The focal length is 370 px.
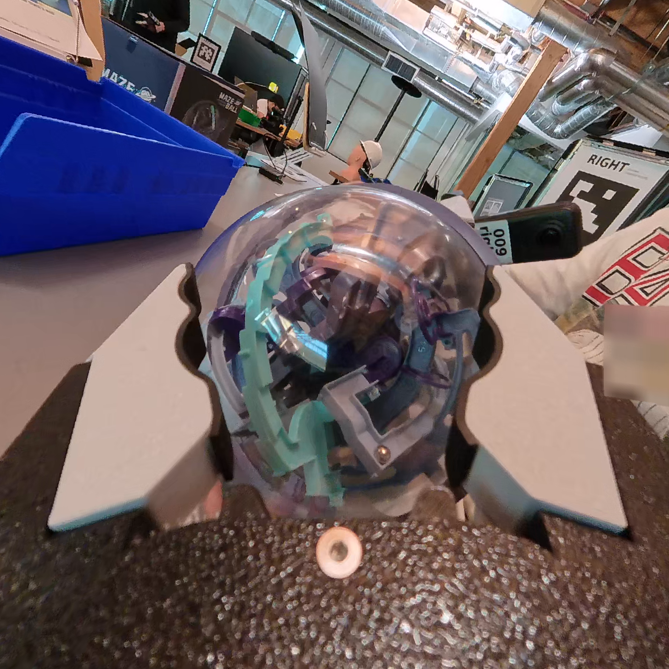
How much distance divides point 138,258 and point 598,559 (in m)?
0.370

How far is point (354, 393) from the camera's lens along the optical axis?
0.409 ft

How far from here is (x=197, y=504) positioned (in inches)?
2.88

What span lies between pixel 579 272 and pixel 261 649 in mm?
460

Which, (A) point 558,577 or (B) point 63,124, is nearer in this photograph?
(A) point 558,577

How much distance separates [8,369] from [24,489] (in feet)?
0.552

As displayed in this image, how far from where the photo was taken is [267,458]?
126 millimetres

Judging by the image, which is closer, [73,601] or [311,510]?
[73,601]

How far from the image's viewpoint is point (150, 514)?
63mm

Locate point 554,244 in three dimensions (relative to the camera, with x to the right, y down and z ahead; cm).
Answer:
(17.9, -7.5, 28.9)

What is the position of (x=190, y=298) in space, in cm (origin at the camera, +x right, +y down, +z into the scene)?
(-4.4, -1.2, 11.4)

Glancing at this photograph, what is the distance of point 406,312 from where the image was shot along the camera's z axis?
13.3 centimetres

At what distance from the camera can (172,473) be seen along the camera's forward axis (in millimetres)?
67

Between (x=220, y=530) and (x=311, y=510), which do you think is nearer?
(x=220, y=530)

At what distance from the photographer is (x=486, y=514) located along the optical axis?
0.073 meters

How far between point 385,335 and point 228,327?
56 millimetres

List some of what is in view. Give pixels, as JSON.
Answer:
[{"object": "clear maze ball", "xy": [337, 345]}]

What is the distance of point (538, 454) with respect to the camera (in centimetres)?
6.9
